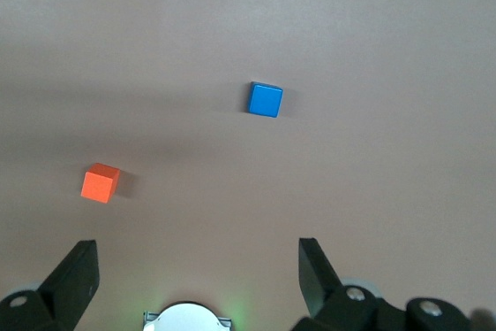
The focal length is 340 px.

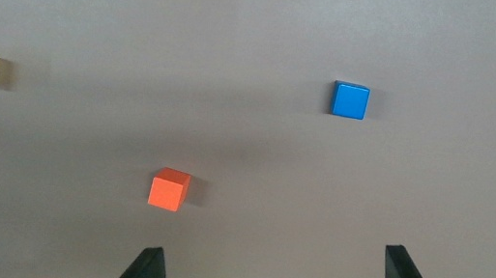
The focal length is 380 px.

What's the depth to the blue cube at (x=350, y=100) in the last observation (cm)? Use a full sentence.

Relative to the camera, the blue cube at (x=350, y=100) in the last observation sits at a depth of 58.4 centimetres.

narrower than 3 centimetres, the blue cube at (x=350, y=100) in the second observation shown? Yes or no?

no

